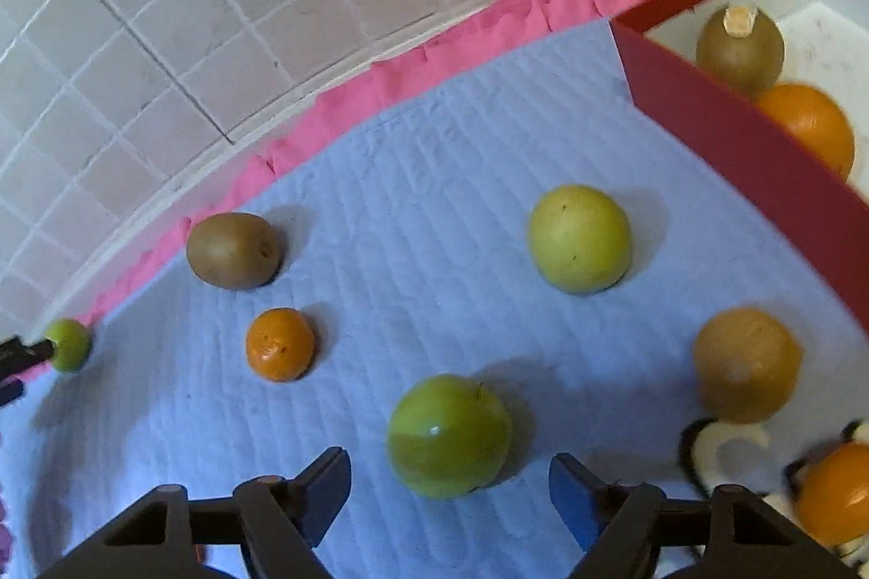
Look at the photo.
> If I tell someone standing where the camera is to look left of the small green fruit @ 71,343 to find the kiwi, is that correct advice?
No
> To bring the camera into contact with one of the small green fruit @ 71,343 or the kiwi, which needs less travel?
The kiwi
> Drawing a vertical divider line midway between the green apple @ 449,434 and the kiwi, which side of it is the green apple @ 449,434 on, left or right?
Left
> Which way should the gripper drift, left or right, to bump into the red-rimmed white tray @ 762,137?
Right
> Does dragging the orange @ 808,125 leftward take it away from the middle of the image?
No
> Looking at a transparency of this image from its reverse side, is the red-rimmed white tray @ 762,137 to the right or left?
Left
